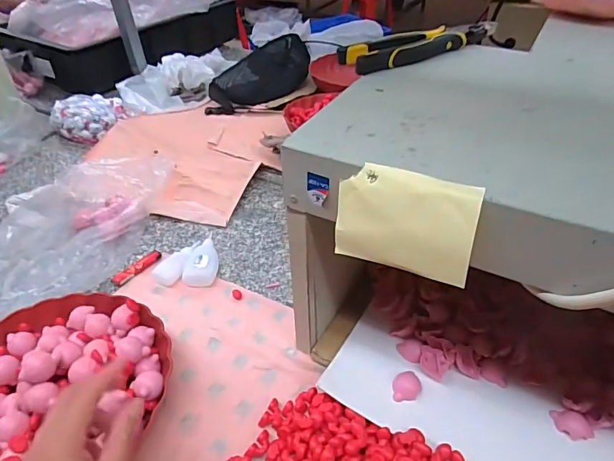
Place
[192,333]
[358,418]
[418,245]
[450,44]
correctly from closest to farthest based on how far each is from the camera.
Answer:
[418,245]
[358,418]
[450,44]
[192,333]

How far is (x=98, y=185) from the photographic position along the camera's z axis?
658 millimetres

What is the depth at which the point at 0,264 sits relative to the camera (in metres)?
0.623

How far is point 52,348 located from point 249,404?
221 mm

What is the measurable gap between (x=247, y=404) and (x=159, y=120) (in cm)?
67.7

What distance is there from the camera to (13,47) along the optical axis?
1.106 meters

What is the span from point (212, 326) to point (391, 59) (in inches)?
14.79

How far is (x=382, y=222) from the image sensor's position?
0.312m

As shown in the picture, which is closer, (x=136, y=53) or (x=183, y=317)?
(x=183, y=317)

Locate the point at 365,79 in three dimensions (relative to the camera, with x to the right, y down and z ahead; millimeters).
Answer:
(58, -151, 436)

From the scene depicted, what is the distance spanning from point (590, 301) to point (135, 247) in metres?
0.600

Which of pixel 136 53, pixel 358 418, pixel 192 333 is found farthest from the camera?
pixel 136 53

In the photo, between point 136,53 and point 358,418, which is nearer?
point 358,418

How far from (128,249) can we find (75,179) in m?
0.130

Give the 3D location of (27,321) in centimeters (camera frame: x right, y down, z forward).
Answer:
(-32.9, 10.7, 51.3)

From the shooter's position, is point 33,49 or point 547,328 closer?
point 547,328

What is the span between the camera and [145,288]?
0.595m

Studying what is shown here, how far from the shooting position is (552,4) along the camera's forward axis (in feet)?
2.003

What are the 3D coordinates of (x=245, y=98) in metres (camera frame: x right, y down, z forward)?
(-0.150, -0.325, 1.071)

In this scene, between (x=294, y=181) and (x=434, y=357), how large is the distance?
25.7cm

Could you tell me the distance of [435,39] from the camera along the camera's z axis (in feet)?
1.533

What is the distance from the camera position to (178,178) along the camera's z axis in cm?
78.1

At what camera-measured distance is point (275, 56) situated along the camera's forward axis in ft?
3.777
